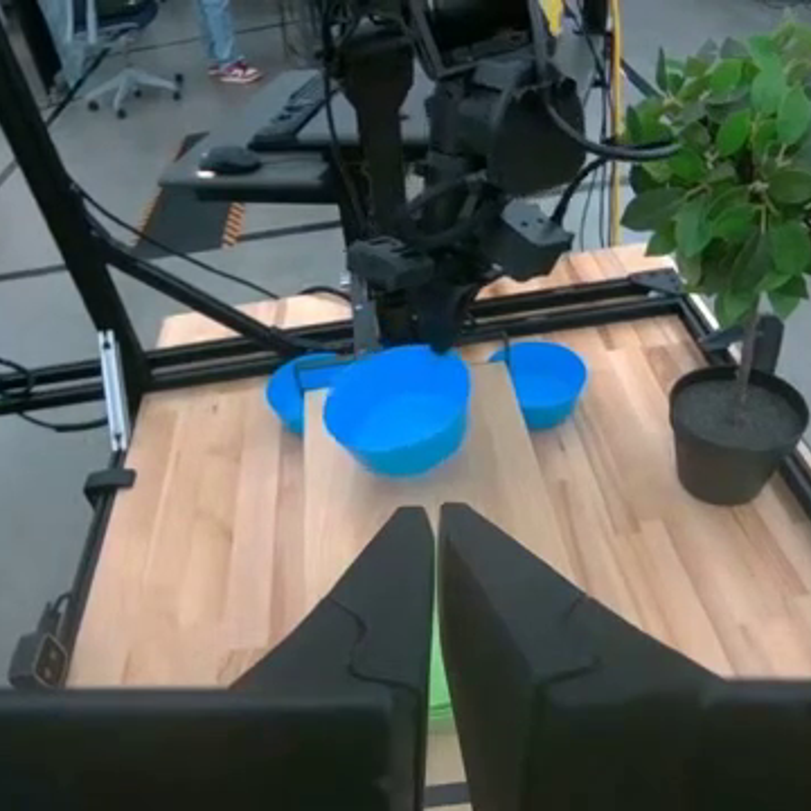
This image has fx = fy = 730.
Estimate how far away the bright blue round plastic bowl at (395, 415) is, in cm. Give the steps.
True size ≈ 11.8 cm
Edge pixels: (325, 411), (467, 411)
Size in pixels = 467 - 325 = 142 px
Distance = focal length × true size / size in pixels = 730 × 11.8 / 142 = 60.7 cm
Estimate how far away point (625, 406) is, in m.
0.84
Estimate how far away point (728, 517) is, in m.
0.71
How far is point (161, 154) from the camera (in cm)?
373.4
